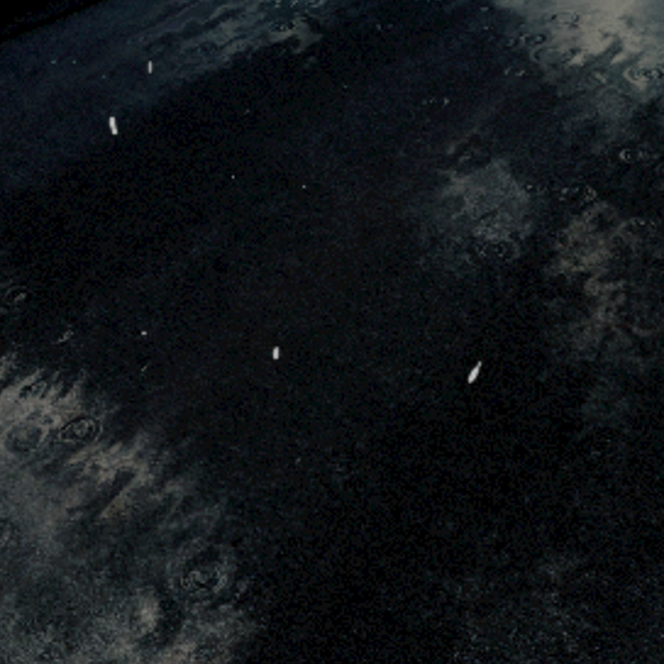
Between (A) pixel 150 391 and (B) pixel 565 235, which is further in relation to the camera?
(B) pixel 565 235

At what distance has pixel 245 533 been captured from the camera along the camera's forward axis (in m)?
3.54

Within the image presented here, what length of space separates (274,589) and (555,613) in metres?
1.15

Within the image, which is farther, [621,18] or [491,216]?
[621,18]

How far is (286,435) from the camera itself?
3913 mm

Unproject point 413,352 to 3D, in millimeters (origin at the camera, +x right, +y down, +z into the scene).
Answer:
(454, 110, 4201)

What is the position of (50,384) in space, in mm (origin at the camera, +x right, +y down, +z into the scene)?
(-1538, 287, 4442)

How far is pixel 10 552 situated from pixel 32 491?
331mm

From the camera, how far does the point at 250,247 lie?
5116 millimetres

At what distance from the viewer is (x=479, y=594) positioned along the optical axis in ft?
10.3

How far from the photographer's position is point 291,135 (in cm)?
612

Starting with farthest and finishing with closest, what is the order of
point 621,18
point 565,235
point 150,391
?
point 621,18 > point 565,235 > point 150,391

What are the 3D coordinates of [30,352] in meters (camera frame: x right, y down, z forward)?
(-1.72, 0.12, 4.66)

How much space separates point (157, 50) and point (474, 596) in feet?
20.8

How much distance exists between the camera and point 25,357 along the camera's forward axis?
464cm

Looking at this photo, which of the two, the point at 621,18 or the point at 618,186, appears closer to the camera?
the point at 618,186

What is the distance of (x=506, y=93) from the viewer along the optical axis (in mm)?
6137

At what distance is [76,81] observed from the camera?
24.3ft

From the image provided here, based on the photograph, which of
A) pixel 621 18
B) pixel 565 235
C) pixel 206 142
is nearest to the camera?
pixel 565 235

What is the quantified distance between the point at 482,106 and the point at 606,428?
3285mm

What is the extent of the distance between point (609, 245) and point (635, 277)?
0.33 metres

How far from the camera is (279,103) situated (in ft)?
21.4

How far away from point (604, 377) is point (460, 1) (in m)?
5.13
